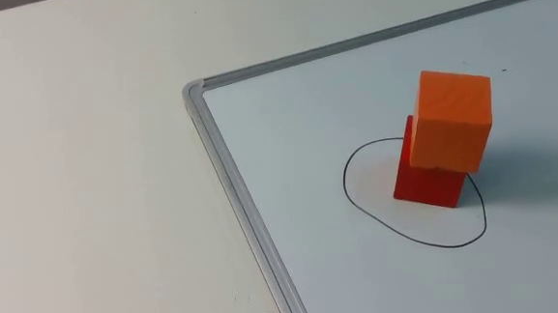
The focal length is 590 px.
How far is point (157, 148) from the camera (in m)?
0.536
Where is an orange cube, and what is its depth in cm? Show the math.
Pixel: (452, 122)
Edges: (447, 169), (457, 74)
Apparent size = sqrt((457 - 447)**2 + (169 - 74)**2) = 96 px
Actual size ~ 6.9 cm
Distance = focal length * actual size / apparent size = 590 * 6.9 / 96 = 42.4 cm
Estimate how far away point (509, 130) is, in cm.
54.0
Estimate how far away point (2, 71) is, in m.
0.608
